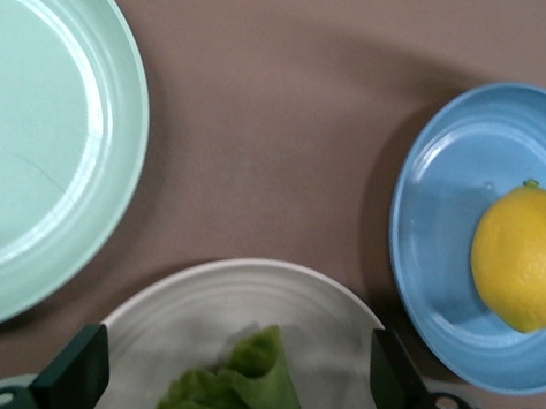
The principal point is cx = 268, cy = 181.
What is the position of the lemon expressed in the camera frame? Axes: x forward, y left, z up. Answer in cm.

24.4, -14.7, -4.3

